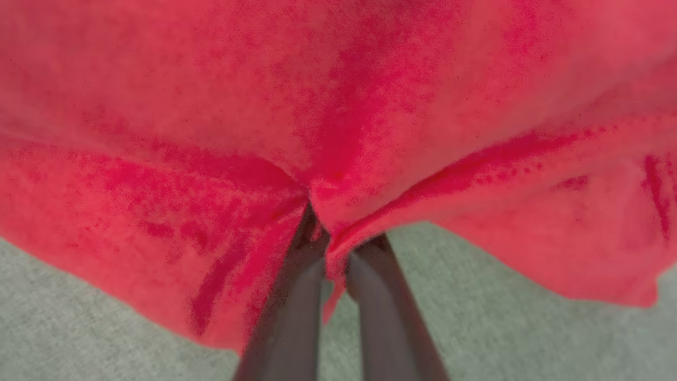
Q1. Is the point at (501, 269) nearer than 0.047 metres to the camera or not?
Options: No | Yes
A1. No

Q2. Is the point at (4, 313) nearer than 0.04 metres to the camera or not?
Options: No | Yes
A2. No

Q3. Is the point at (476, 330) nearer than 0.3 metres to the camera or not?
Options: Yes | No
A3. Yes

Q4. Is the point at (428, 277) nearer than 0.3 metres to the camera or not?
Options: No | Yes
A4. Yes

Q5. Is the point at (34, 331) nearer than 0.049 metres to the camera or not?
Options: No | Yes
A5. No

